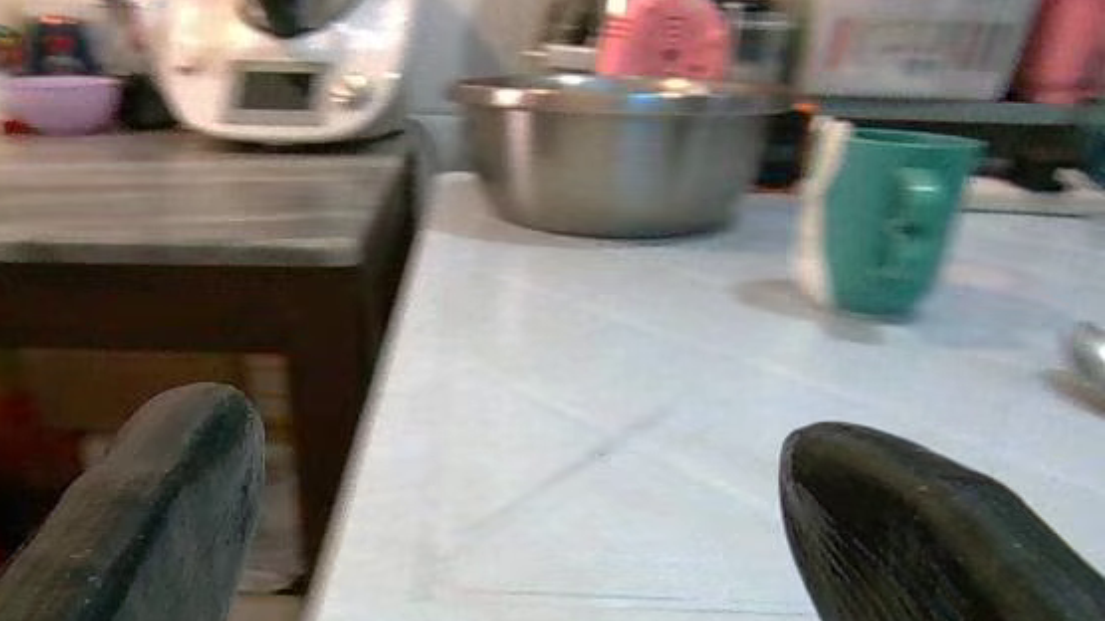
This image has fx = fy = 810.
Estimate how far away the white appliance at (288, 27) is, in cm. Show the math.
Actual size: about 30.0 cm
Edges: (158, 27), (411, 27)
Apparent size = 411 - 158 = 253 px
Distance = focal length * actual size / apparent size = 810 * 30.0 / 253 = 96.0 cm
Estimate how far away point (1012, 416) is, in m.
0.331
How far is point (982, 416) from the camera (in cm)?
33.1
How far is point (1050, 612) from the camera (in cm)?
6.1
